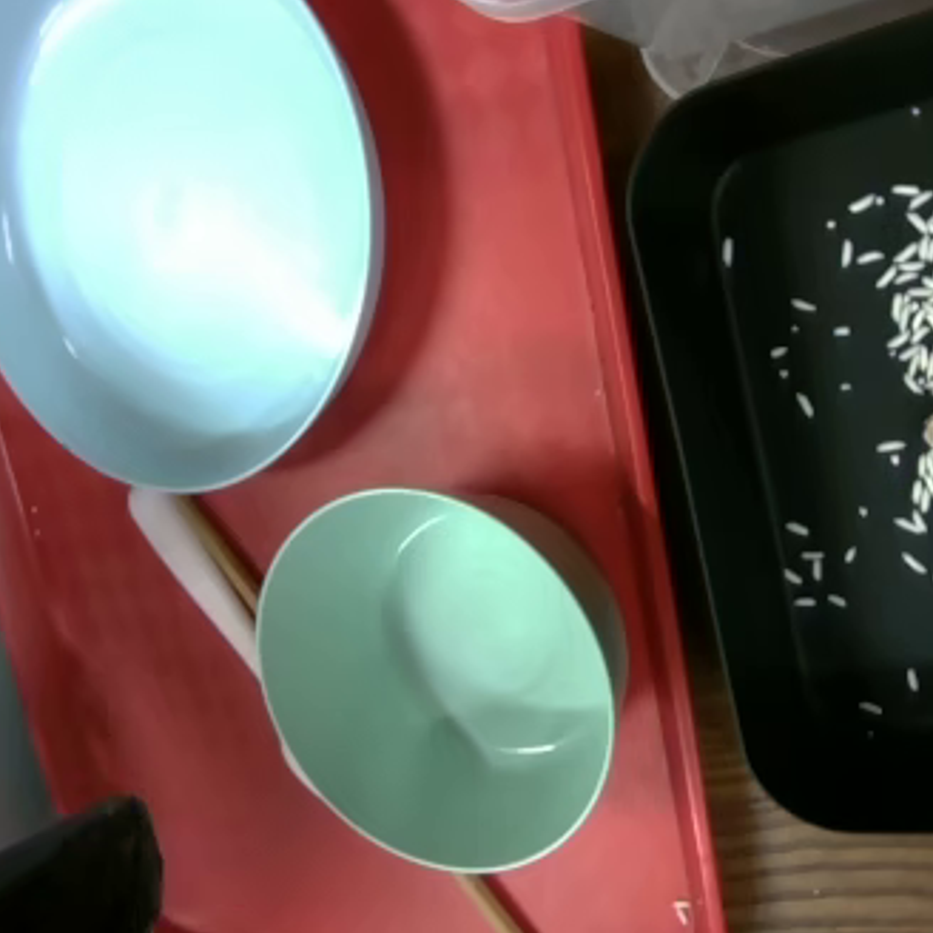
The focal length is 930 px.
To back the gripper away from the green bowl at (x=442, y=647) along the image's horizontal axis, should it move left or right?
Right

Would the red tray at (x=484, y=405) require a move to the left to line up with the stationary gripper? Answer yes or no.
No

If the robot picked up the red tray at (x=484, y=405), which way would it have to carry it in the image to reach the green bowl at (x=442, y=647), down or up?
Down

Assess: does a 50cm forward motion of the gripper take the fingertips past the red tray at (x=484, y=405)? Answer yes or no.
Yes

